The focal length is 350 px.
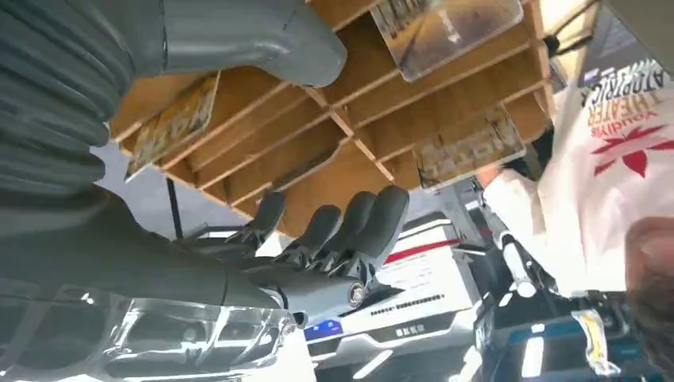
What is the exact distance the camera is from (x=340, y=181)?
0.259 m

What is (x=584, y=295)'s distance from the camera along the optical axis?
1.757m

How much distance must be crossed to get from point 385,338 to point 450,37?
7.782m

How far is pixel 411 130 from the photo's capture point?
0.684 feet

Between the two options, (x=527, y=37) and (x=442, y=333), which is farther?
(x=442, y=333)

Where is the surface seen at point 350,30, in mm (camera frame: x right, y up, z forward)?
(7, 86, 181)

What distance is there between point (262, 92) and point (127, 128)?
72 mm

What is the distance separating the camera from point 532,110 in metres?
0.205

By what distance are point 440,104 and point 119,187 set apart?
220.0 cm

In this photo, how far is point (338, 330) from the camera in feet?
24.771

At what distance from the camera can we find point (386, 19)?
0.157 meters

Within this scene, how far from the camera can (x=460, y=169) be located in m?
0.184

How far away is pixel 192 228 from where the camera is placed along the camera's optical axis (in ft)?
9.844

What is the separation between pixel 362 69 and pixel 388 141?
5.4 cm

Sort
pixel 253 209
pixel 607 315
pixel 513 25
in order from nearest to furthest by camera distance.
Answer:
1. pixel 513 25
2. pixel 253 209
3. pixel 607 315

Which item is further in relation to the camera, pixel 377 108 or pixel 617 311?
pixel 617 311

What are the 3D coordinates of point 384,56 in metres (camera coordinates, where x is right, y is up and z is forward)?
(0.023, 0.068, 0.170)
